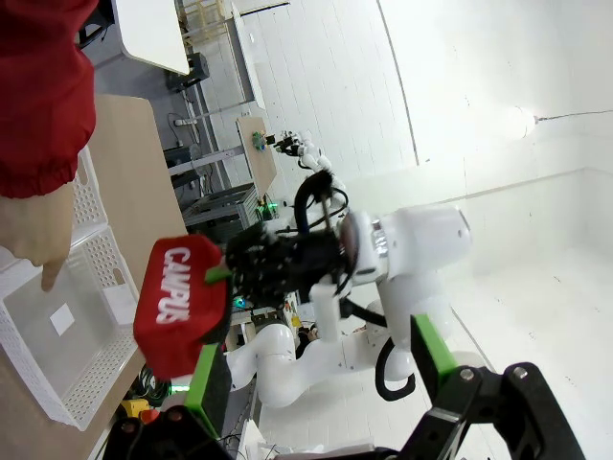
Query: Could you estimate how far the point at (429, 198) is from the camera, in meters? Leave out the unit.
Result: 4.583
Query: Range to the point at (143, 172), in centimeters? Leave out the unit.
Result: 84.0
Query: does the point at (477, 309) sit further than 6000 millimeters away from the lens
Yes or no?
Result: No.
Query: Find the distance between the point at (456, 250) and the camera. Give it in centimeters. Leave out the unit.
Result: 41.8
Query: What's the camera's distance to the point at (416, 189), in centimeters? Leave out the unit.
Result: 453.9
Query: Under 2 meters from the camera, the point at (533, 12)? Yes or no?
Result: No.
